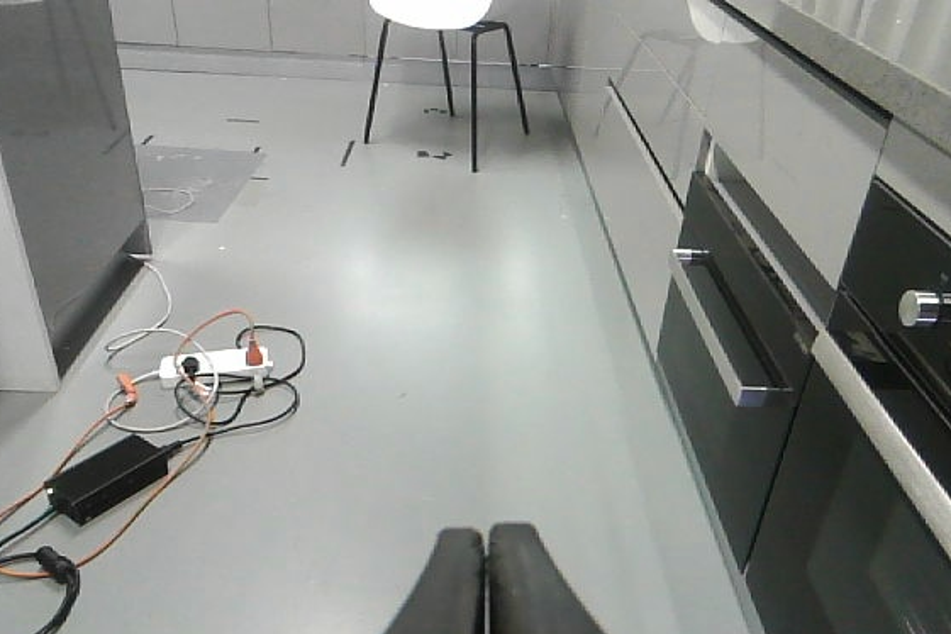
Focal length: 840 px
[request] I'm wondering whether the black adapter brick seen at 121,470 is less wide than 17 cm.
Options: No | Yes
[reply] Yes
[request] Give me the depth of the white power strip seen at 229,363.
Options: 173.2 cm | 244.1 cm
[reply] 173.2 cm
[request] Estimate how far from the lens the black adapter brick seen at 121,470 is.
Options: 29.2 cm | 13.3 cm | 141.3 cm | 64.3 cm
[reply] 141.3 cm
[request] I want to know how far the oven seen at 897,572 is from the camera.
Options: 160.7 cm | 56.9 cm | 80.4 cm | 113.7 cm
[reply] 80.4 cm
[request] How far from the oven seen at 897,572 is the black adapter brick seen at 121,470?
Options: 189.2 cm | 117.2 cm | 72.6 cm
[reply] 117.2 cm
